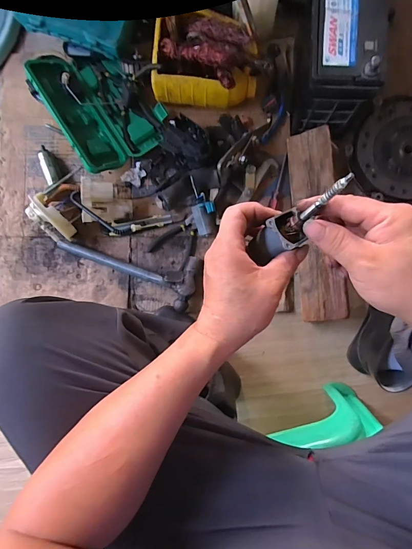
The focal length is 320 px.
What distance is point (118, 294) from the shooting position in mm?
733

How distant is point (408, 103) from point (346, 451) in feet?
2.38

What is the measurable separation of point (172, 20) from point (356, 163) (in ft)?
1.61

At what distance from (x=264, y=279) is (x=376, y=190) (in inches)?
21.90

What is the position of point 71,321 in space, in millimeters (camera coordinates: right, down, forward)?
(-140, 50, 339)

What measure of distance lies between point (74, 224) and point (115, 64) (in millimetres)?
388

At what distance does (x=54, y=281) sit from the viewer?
2.454 ft

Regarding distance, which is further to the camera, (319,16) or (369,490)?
(319,16)

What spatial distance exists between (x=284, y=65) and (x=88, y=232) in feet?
1.96

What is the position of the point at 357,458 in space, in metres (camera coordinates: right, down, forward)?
(0.173, 0.209, 0.369)

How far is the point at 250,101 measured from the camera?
0.74 metres

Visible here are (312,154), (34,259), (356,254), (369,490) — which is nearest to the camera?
(356,254)

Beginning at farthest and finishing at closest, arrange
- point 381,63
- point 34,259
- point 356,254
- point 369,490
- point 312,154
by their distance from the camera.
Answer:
point 34,259 > point 312,154 > point 381,63 > point 369,490 > point 356,254

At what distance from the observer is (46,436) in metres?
0.33

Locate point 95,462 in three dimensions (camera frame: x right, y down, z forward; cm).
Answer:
(-9.0, 15.2, 26.2)

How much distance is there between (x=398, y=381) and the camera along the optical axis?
0.56 metres

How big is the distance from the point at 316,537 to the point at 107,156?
2.386 feet

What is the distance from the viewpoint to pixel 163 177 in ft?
2.46

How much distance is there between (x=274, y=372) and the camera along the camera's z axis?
714 mm

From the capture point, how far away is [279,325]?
717 mm

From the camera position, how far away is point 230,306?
27.2 centimetres

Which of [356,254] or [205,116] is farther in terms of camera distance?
[205,116]

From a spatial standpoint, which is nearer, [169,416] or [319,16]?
[169,416]
